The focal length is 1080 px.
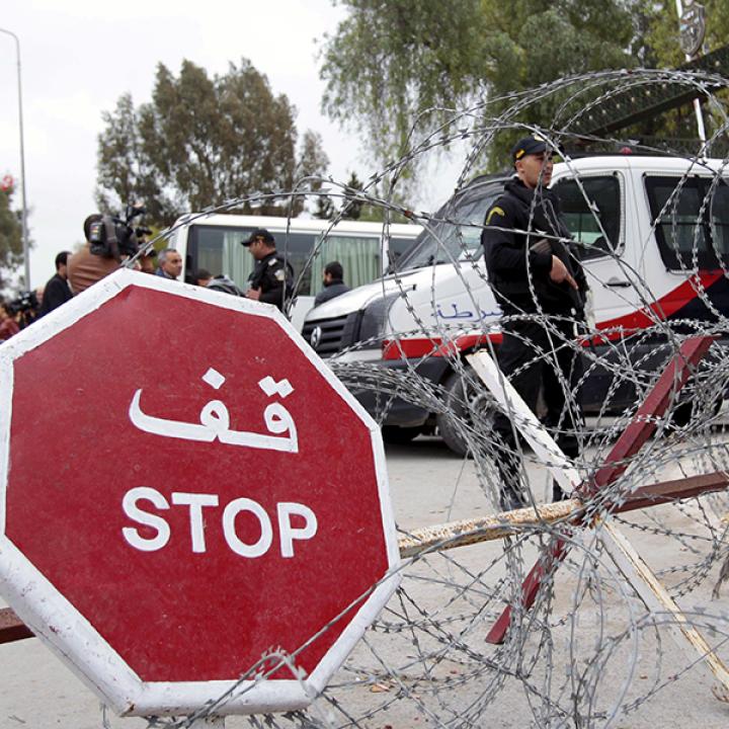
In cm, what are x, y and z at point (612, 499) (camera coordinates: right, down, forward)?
(61, 33, 267)

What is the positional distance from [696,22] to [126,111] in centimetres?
3003

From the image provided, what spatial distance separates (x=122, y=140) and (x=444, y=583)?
40178 millimetres

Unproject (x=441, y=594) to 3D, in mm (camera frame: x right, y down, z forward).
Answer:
(300, 892, 4191)

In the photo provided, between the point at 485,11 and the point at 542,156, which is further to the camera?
the point at 485,11

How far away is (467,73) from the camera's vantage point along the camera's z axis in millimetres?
20391

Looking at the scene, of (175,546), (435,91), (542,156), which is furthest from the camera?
(435,91)

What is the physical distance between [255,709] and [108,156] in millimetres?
40288

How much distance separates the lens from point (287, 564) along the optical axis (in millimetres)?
1732

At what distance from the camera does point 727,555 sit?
364 cm

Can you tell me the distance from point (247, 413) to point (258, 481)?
4.8 inches

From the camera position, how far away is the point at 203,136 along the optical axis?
132 feet

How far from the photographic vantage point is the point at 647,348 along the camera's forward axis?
8.13 m

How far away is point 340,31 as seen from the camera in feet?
68.6

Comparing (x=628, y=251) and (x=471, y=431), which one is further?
(x=628, y=251)

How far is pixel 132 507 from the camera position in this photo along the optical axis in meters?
1.60

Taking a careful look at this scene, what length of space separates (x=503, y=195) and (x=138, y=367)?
3487mm

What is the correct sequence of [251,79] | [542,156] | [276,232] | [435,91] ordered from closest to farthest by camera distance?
[542,156] < [276,232] < [435,91] < [251,79]

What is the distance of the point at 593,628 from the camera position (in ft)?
11.9

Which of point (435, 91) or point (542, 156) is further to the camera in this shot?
point (435, 91)

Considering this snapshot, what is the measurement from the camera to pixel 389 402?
287cm

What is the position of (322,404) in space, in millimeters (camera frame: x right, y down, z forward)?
(-75, 71, 1930)

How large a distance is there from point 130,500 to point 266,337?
0.44 meters
